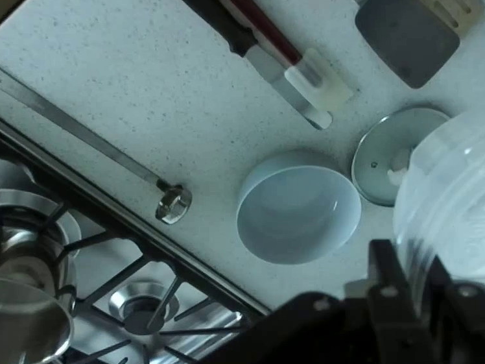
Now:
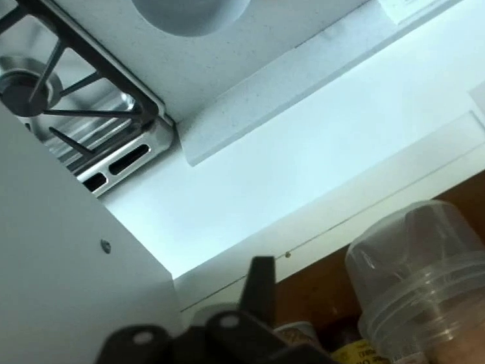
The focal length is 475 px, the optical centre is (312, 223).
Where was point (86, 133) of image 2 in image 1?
[196, 343]
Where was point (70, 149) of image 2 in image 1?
[176, 361]
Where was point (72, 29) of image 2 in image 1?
[190, 263]
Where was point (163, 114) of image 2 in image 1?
hidden
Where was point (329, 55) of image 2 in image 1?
hidden
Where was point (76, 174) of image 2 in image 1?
out of view
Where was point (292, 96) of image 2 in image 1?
hidden
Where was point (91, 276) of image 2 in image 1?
out of view
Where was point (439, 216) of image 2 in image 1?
out of view
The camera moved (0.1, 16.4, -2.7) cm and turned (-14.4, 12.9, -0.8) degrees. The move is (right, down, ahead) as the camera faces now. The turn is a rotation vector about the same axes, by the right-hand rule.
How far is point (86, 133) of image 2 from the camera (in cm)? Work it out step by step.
In image 1: (196, 343)
Lens distortion: small
With the camera's turn undone = (196, 343) rotated by (14.4, -12.9, 0.8) degrees = (78, 223)
Disparity in y = 223 - 133 = 90 px
Pixels from centre = 223 - 223 = 0 px
Depth = (focal length * move down - pixels from centre * move ahead) / disparity = (475 * 16.4 - 0 * (-2.7)) / 90 = (7790 - 0) / 90 = 7790 / 90 = 86.6 cm
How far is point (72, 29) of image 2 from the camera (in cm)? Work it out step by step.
In image 1: (190, 263)
Lens distortion: small
With the camera's turn undone = (190, 263) rotated by (14.4, -12.9, 0.8) degrees = (64, 138)
Disparity in y = 138 - 29 = 109 px
Pixels from centre = 138 - 223 = -85 px
Depth = (focal length * move down - pixels from centre * move ahead) / disparity = (475 * 16.4 - (-85) * (-2.7)) / 109 = (7790 - 229.5) / 109 = 7560.5 / 109 = 69.4 cm
